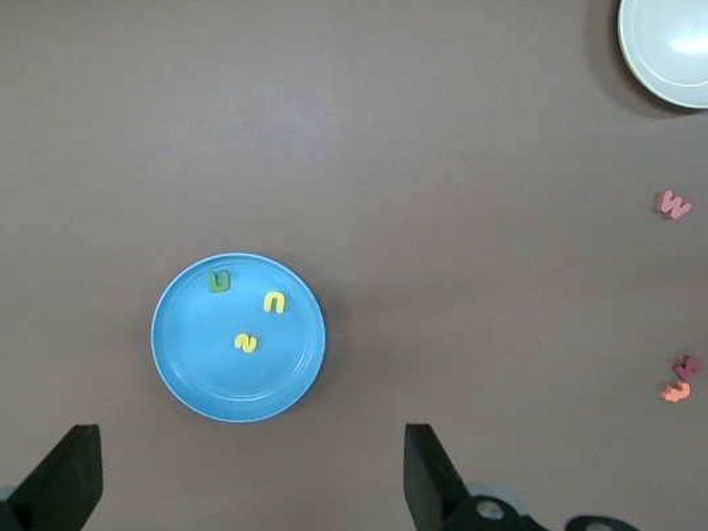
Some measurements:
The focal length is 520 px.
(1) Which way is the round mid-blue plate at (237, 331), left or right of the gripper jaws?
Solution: It's left for the round mid-blue plate at (237, 331).
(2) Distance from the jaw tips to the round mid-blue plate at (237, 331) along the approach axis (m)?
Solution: Approx. 0.431 metres.
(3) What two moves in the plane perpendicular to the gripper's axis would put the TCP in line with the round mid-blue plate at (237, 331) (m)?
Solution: Move the gripper 0.049 metres to the left and 0.081 metres down.
